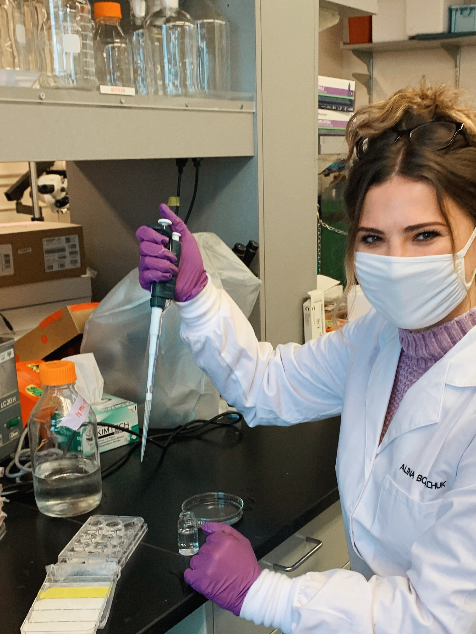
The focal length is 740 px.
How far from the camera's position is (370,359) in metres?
1.23

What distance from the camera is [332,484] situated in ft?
4.08

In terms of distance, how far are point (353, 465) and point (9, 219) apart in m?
2.67

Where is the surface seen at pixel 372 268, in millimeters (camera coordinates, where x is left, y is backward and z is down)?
(-192, -1054, -68)

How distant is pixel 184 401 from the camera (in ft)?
4.94

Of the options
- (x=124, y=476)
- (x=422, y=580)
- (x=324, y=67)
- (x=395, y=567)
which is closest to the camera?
(x=422, y=580)

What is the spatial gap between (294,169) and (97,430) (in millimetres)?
819

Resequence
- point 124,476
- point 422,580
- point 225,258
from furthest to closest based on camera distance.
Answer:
point 225,258 > point 124,476 > point 422,580

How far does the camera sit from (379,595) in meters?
0.90

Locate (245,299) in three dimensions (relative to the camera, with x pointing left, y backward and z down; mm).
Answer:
(-18, -1612, -35)

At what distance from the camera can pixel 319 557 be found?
4.20 ft

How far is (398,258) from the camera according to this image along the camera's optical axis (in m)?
1.02

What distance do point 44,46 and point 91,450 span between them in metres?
0.72

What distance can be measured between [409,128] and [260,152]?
68 centimetres

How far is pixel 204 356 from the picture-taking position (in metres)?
1.33

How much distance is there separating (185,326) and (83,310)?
0.46m

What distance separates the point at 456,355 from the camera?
1012 millimetres

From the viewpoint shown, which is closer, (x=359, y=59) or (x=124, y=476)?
(x=124, y=476)

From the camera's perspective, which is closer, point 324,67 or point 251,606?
point 251,606

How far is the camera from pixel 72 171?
2082 mm

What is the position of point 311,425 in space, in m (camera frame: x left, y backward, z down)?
(-0.15, -1.53, 0.23)

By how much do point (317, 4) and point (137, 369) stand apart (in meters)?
0.98

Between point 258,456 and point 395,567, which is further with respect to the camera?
point 258,456
